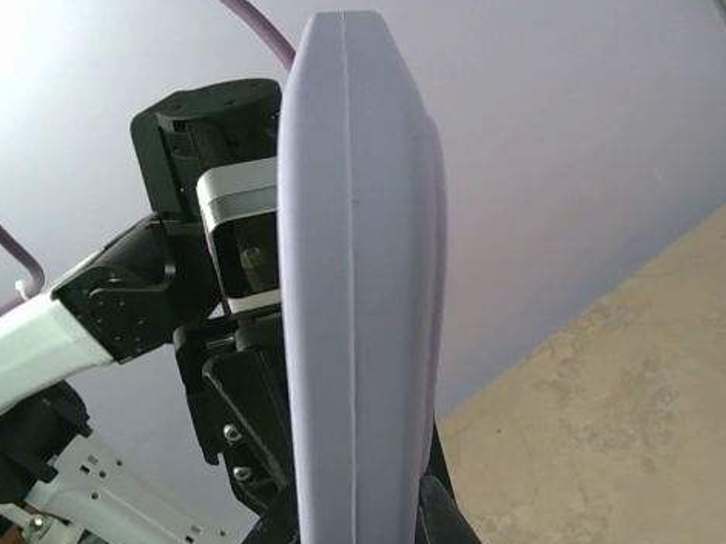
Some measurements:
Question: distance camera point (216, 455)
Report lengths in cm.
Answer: ~24.3 cm

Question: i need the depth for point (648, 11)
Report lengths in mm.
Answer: ~707 mm

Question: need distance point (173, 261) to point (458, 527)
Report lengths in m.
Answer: ~0.256 m

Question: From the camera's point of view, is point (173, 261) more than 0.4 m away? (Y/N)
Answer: N

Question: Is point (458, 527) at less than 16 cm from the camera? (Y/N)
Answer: Y

